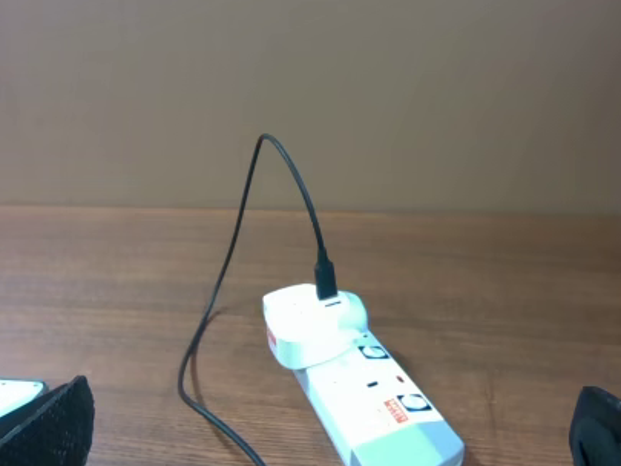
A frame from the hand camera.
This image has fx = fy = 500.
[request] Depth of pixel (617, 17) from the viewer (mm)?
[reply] 506 millimeters
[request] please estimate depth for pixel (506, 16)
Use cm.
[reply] 52.2 centimeters
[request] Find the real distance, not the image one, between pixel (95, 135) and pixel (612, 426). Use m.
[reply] 0.685 meters
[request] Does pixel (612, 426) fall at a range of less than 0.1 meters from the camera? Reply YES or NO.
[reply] YES
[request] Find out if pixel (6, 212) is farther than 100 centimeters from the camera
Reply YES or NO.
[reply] NO
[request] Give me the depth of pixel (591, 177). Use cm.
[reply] 58.7 centimeters
